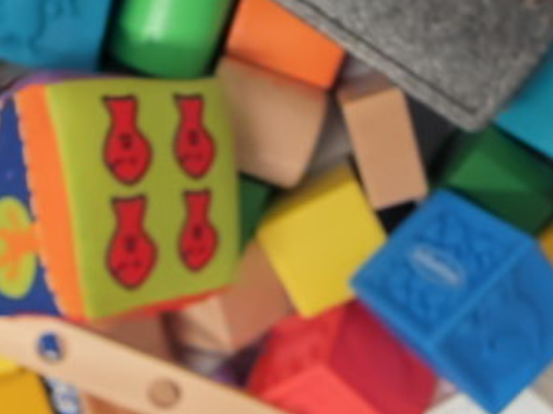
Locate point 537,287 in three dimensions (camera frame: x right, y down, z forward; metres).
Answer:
(0.094, 0.030, 0.345)

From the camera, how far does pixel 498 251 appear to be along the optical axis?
1.112ft

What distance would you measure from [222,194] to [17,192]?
7.2 cm

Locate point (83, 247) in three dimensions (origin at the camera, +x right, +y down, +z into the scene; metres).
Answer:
(-0.061, 0.013, 0.292)

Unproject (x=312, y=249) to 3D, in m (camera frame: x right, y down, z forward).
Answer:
(0.014, 0.017, 0.375)

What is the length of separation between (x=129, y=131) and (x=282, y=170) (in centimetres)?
8.2

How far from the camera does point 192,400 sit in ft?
1.245

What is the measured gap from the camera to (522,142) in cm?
38.7

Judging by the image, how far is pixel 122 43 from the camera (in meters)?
0.353

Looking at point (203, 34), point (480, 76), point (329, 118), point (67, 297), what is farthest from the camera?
point (329, 118)

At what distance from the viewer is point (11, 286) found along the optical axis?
0.310 m

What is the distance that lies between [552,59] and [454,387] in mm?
135

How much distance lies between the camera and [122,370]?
37.9cm

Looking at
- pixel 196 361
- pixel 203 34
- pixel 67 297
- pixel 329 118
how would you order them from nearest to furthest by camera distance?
pixel 67 297 < pixel 203 34 < pixel 329 118 < pixel 196 361

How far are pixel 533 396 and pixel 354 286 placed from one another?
0.082m

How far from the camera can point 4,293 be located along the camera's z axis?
314 millimetres

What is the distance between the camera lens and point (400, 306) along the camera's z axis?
0.349 m

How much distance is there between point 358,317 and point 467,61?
0.385 feet

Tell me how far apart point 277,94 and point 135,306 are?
0.106 meters

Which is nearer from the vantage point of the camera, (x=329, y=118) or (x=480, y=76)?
(x=480, y=76)

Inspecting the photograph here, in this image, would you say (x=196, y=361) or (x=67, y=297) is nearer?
(x=67, y=297)

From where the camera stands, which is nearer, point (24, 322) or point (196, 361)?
point (24, 322)

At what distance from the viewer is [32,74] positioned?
305 millimetres
